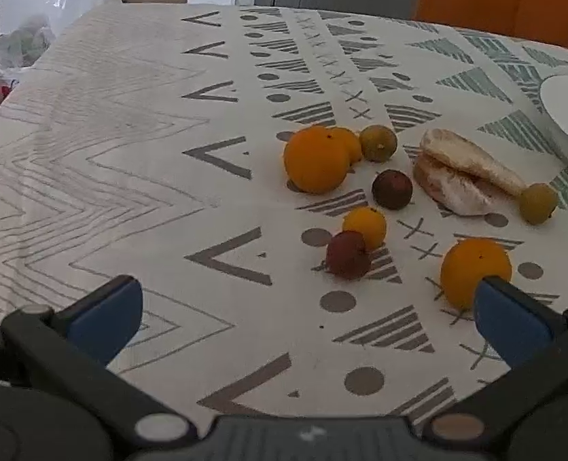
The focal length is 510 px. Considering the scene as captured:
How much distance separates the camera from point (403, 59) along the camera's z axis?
47.5 cm

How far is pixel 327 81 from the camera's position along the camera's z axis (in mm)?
419

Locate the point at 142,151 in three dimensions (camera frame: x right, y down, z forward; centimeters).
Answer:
(-9.3, -5.0, 31.8)

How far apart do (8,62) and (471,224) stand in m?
1.567

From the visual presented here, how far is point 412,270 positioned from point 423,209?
0.185ft

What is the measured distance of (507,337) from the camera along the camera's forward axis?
0.373 feet

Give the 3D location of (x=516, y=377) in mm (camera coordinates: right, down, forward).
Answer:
(36, 25, 72)

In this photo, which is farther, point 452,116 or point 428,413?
point 452,116

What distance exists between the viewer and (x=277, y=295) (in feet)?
0.826

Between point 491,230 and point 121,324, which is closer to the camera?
point 121,324

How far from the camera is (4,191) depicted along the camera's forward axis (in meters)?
0.275

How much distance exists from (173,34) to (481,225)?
34.1 centimetres

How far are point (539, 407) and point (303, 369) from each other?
16.2 cm

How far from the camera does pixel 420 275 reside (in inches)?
10.71

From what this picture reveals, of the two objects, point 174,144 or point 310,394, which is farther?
point 174,144

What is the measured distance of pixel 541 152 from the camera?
37.9 centimetres

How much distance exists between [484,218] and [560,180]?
3.89 inches

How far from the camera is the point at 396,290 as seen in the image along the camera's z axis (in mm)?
263

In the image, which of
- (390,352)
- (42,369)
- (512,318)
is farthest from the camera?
(390,352)

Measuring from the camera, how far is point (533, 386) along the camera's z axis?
6.9 centimetres

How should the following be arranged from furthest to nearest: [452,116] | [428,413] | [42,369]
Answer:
[452,116] > [428,413] > [42,369]

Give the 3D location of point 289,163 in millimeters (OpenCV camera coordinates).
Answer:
(3, -40, 303)

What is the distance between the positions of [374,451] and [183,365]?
168mm
